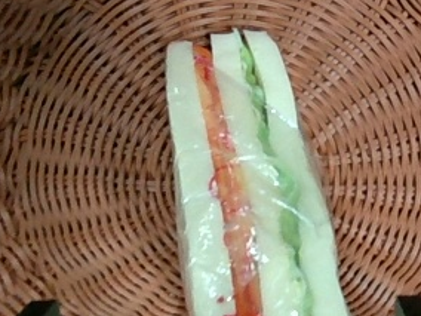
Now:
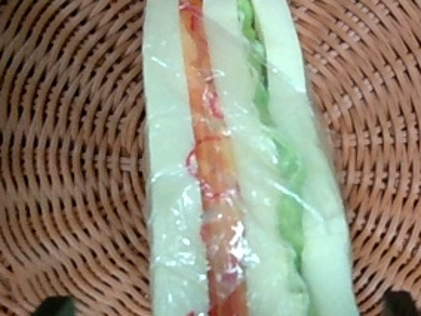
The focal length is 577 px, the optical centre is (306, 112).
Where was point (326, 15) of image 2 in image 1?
[312, 59]
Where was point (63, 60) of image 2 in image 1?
[97, 102]
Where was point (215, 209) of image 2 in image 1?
[233, 222]
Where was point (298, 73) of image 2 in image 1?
[291, 112]
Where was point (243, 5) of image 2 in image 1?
[245, 56]
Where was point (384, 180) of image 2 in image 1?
[364, 192]
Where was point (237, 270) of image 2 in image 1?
[252, 266]
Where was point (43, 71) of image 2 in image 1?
[81, 112]
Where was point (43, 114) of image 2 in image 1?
[82, 147]
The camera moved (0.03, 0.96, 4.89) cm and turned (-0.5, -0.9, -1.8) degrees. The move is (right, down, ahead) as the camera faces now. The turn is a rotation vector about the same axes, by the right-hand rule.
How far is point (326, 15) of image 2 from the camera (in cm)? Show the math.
Match in image 1: (312, 59)
Lens distortion: small
Corrected for the turn = (312, 59) rotated by (0.5, 0.9, 1.8) degrees = (323, 54)
Shift in y = 54 - 15 = 39 px
Pixels from centre = 54 - 112 = -58 px
Depth = (focal length · move down - pixels from centre · move ahead) / shift = (577 · 0.96 - (-58) · 4.89) / 39 = (553.92 - (-283.62)) / 39 = 837.54 / 39 = 21.5 cm
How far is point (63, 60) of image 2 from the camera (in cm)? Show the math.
Match in image 1: (97, 102)
Lens distortion: small
Corrected for the turn = (97, 102) rotated by (0.5, 0.9, 1.8) degrees = (108, 91)
Shift in x = 108 - 63 = 45 px
Pixels from centre = 108 - 306 = -198 px
Depth = (focal length · move right - pixels from centre · move ahead) / shift = (577 · 0.03 - (-198) · 4.89) / 45 = (17.31 - (-968.22)) / 45 = 985.53 / 45 = 21.9 cm
